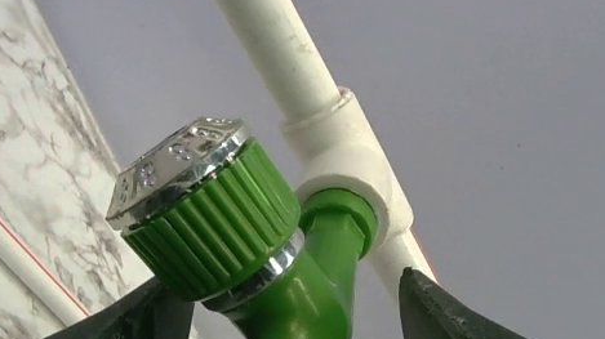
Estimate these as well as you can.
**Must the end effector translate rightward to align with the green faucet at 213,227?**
no

